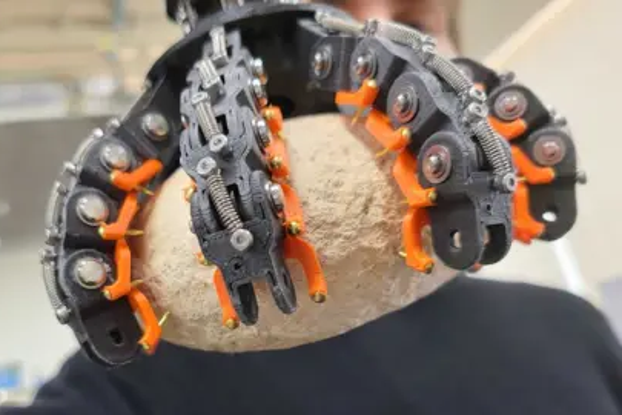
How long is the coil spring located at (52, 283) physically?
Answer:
2.5 cm
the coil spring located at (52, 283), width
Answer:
0.5 cm
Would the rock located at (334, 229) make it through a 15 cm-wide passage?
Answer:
yes
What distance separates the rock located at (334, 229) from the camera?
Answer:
46.4 cm
